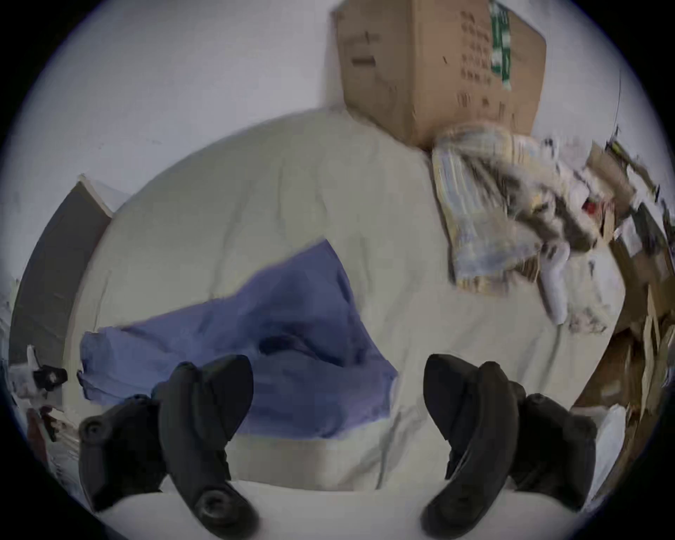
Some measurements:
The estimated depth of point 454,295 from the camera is 8.4 in.
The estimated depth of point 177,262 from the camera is 11.5 in.
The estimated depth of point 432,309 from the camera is 8.2 in.
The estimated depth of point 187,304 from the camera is 9.6 in.
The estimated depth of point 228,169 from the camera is 17.8 in.
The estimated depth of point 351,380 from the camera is 6.8 in.
